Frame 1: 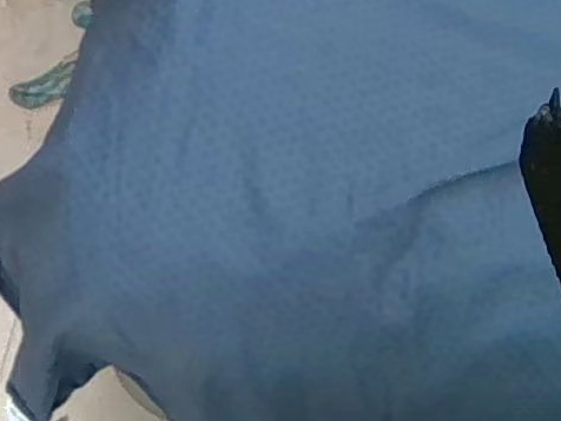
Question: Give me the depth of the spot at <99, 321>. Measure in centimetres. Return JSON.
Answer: {"result_cm": 40.1}

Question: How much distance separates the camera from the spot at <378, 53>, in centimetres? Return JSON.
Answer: {"result_cm": 42.2}

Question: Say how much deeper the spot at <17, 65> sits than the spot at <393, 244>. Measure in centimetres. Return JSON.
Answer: {"result_cm": 69.4}

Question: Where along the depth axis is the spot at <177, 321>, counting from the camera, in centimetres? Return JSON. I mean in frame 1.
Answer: {"result_cm": 39.2}

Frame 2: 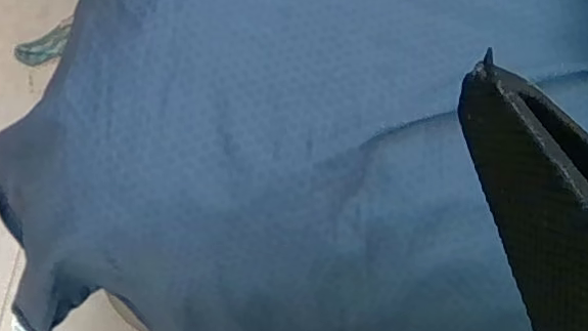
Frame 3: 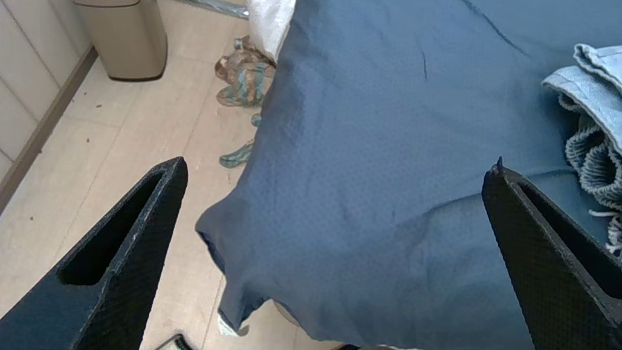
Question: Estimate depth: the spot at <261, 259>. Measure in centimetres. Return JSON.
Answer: {"result_cm": 39.0}

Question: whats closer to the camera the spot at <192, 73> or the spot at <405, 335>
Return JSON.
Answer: {"result": "spot at <405, 335>"}

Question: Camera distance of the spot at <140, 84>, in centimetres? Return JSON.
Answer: {"result_cm": 121.8}

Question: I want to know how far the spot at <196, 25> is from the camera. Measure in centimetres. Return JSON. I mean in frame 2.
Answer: {"result_cm": 39.2}

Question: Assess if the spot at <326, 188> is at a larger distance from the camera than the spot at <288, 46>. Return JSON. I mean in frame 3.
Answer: {"result": false}

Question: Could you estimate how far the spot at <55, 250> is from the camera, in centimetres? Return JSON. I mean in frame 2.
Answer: {"result_cm": 40.2}

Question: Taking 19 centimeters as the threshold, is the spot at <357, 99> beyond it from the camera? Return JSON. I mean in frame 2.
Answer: {"result": true}

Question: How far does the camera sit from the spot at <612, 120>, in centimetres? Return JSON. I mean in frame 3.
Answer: {"result_cm": 40.8}

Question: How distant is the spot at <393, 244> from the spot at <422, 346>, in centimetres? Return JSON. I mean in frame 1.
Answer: {"result_cm": 5.4}

